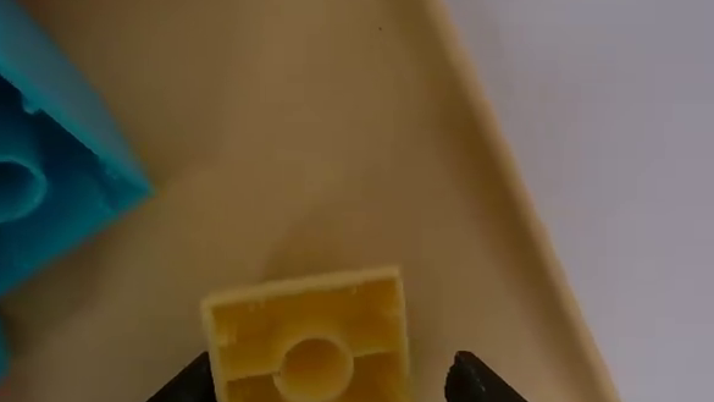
Question: how far up or down should you move the gripper, in its own frame, to line up on the tan tray at 507,164? No need to be exact.
Answer: 37 mm up

Question: Distance from the jaw tips to the tan tray at 507,164 along the approach axis? No need to be exact.
Answer: 23 mm

Question: Lateral offset direction of the tan tray at 507,164 relative to the TCP: left or right?
Answer: Right

